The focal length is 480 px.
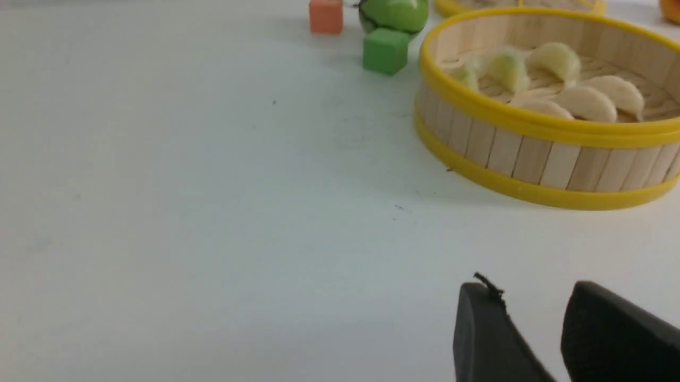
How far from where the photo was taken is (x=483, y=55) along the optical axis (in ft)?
1.40

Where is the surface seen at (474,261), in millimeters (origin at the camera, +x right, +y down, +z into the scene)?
(80, 40, 294)

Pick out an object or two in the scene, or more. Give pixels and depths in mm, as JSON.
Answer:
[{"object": "steamer", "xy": [530, 159], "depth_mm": 323}]

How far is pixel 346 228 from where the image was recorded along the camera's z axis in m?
0.31

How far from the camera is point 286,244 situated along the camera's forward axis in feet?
0.99

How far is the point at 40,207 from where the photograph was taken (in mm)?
324

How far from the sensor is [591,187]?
1.065 ft

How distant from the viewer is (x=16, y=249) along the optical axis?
293 millimetres

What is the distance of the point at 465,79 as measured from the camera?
0.39 m

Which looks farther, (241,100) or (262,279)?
(241,100)

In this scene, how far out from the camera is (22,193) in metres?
0.34

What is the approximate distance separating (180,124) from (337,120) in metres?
0.13

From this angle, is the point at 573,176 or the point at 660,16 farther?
the point at 660,16

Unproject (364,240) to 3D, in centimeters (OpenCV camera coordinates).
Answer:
(1.4, 2.8, 30.6)

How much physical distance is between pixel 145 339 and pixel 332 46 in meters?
0.40

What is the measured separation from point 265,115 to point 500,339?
1.192 ft

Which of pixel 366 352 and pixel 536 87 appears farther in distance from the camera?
pixel 536 87

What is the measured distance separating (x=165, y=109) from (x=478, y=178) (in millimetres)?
277
